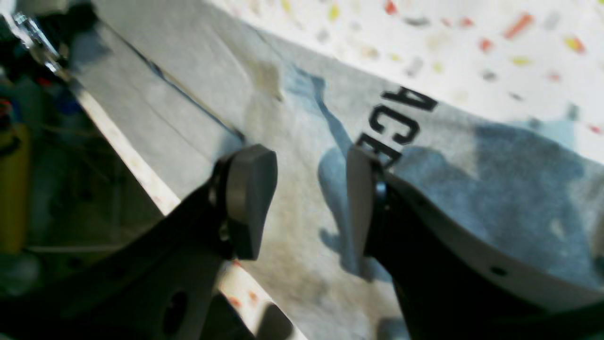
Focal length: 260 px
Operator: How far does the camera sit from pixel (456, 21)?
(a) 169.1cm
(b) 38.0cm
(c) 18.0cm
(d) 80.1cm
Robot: (c)
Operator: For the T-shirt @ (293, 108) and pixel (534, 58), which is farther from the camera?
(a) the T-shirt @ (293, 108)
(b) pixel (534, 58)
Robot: (a)
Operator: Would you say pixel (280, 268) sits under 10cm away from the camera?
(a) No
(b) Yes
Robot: (a)
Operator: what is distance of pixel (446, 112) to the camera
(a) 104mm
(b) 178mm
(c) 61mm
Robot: (b)
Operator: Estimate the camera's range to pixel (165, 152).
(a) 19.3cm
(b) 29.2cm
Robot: (b)
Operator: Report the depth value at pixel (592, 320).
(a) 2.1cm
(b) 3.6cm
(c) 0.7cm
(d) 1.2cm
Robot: (b)
